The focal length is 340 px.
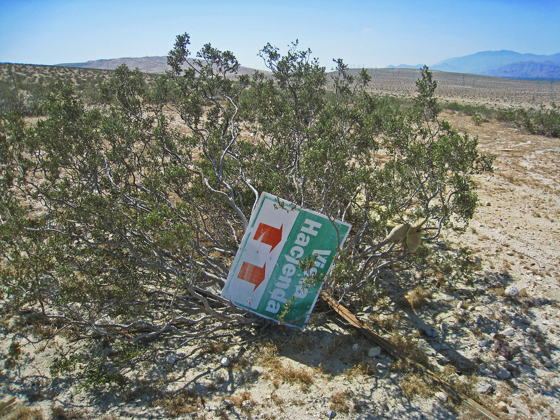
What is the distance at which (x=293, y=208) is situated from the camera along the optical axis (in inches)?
239

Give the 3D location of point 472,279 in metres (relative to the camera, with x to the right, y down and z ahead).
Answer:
(4.39, 1.57, 7.75)

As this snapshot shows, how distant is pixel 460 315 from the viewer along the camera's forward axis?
684 centimetres

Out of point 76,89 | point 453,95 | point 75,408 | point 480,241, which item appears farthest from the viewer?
point 453,95

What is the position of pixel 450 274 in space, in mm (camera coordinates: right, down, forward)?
(4072, 1531, 8109)

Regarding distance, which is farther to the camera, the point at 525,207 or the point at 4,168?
the point at 525,207

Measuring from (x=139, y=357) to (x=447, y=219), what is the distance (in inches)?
245

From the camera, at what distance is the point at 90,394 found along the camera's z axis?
5.27 m

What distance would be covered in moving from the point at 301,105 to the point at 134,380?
762cm

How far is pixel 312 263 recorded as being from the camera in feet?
18.0

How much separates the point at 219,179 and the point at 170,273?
82.6 inches

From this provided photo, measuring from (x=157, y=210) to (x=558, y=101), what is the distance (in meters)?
68.5

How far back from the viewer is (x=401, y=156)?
8930mm

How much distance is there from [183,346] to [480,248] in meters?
7.69

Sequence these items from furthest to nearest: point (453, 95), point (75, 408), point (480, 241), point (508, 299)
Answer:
point (453, 95) → point (480, 241) → point (508, 299) → point (75, 408)

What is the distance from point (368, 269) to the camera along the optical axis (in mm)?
7789

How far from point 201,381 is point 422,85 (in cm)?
686

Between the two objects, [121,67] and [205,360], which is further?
[121,67]

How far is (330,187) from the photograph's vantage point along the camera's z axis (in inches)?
245

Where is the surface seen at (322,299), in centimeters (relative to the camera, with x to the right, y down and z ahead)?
(91, 191, 725)

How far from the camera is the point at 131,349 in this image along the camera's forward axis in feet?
19.5

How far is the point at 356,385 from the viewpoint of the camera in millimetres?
5379
